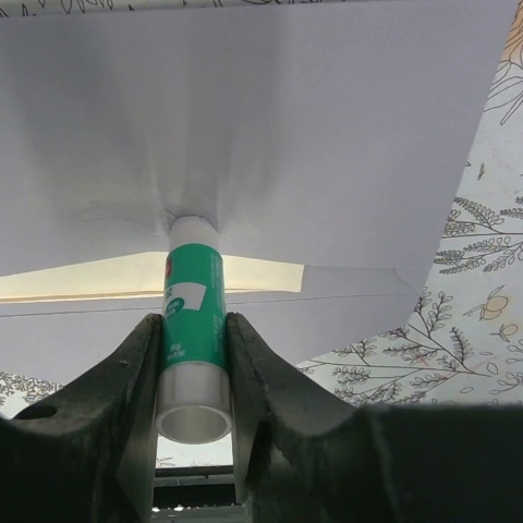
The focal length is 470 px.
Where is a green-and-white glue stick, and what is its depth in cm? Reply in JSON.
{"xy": [194, 389], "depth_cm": 11.4}
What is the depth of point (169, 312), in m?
0.14
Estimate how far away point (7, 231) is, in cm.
17.1
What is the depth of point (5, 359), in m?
0.21
